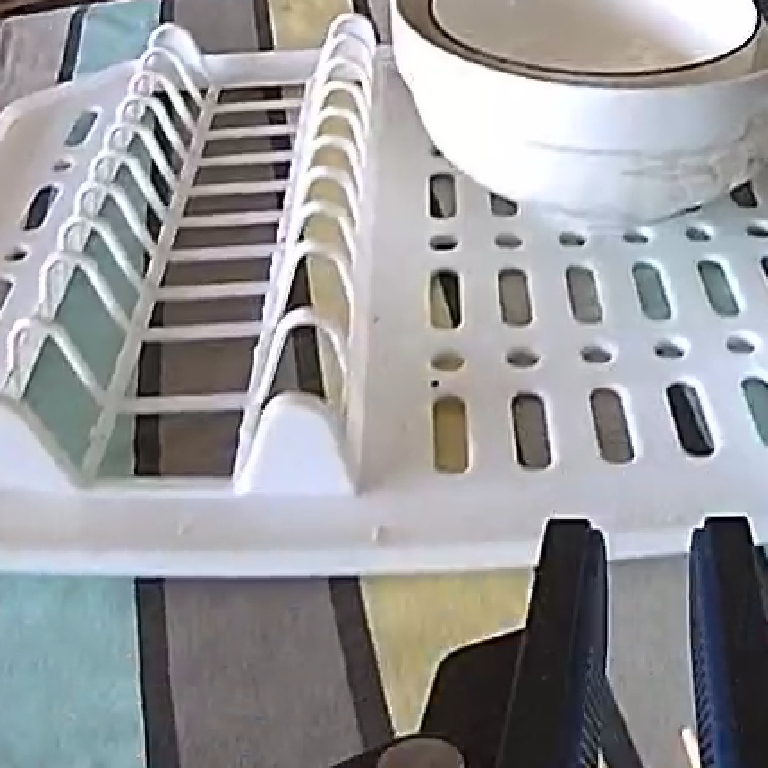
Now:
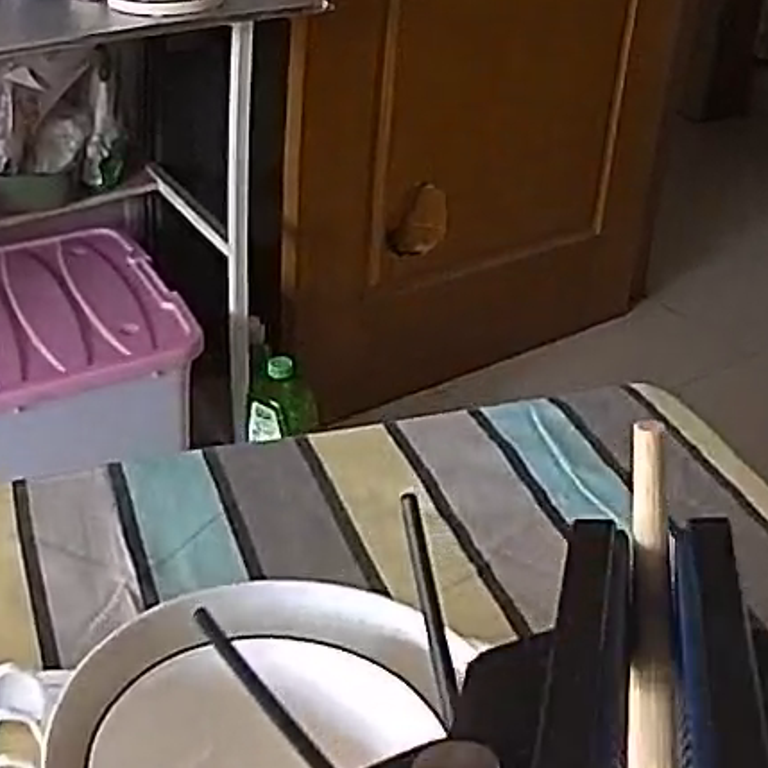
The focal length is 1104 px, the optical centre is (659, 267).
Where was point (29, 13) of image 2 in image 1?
out of view
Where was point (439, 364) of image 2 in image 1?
hidden
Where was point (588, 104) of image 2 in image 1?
out of view
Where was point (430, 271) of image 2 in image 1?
out of view
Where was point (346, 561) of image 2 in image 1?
hidden
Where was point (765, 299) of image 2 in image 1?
out of view
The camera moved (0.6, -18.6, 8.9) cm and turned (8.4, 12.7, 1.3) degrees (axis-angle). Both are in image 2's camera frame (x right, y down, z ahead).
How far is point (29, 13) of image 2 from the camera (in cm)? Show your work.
Same point in image 1: out of view, so can't triangulate
Estimated depth ≈ 111.6 cm
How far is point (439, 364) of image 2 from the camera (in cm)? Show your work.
Same point in image 1: hidden, so can't triangulate
Estimated depth ≈ 186.7 cm
